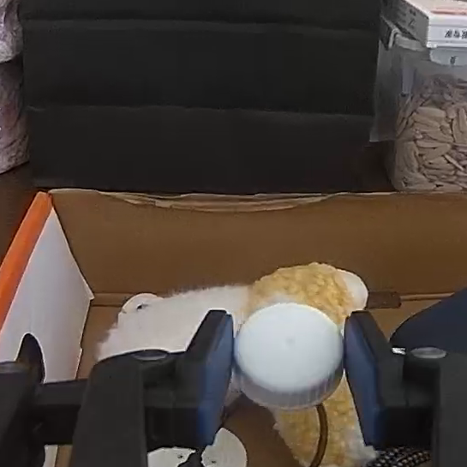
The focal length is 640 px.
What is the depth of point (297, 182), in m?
0.476
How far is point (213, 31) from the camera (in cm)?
43.4
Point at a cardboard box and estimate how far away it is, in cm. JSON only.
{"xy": [86, 248], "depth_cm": 32.5}
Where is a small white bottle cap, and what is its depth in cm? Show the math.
Pixel: (286, 356)
Edge pixels: (288, 302), (288, 409)
Size in the image = 409 - 302 = 107 px
Physical size ~ 2.5 cm
Depth = focal length * physical size / size in the image = 640 * 2.5 / 107 = 15.0 cm
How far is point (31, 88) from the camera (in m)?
0.442
